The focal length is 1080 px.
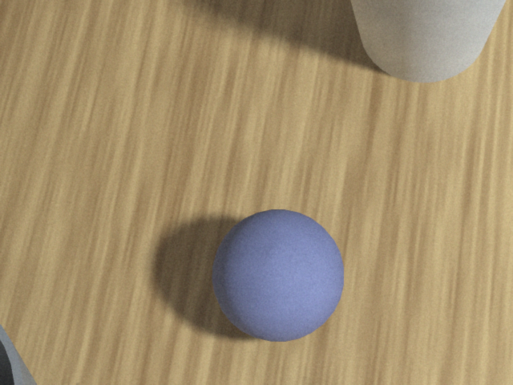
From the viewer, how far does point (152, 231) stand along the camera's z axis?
0.509 meters

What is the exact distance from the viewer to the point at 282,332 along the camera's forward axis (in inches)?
17.61

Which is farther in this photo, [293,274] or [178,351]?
[178,351]

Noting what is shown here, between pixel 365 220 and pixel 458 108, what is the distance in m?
0.073

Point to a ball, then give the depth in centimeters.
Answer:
(278, 275), 43.6 centimeters

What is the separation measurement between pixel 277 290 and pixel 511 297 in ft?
0.374

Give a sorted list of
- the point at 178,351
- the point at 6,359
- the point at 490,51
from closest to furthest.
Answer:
1. the point at 6,359
2. the point at 178,351
3. the point at 490,51

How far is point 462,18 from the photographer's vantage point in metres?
0.460

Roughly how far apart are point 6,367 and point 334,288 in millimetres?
138

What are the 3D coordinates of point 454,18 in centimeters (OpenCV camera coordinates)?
(8.4, -7.4, 45.9)

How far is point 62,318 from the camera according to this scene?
49.6cm

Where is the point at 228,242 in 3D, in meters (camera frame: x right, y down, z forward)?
(-0.012, 0.021, 0.453)

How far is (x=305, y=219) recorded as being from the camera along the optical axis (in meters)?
0.456

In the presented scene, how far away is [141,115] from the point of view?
1.753 feet

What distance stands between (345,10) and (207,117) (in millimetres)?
90

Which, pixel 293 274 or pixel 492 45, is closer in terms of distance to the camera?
pixel 293 274

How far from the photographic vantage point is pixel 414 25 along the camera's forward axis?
46.5 centimetres

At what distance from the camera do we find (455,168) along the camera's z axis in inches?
19.99
